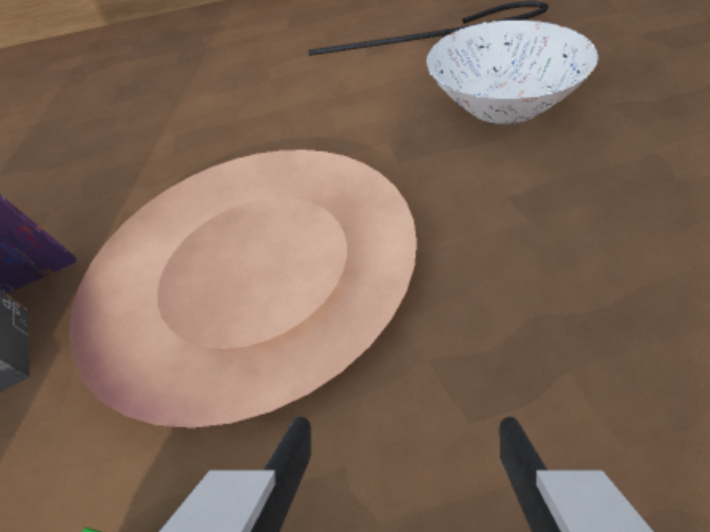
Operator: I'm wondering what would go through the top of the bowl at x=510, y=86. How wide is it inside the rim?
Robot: 0.147 m
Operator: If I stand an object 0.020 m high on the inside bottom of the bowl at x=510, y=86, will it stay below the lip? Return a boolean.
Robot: true
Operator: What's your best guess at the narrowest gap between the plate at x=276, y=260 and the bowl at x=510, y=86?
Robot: 0.094 m
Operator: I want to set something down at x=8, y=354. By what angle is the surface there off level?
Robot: 90 deg
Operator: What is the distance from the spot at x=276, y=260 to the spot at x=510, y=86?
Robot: 0.282 m
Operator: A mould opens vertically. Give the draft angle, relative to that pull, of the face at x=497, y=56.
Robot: 40 deg
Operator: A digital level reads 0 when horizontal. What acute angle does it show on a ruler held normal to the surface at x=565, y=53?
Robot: 36 deg
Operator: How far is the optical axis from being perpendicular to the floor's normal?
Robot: 50 deg
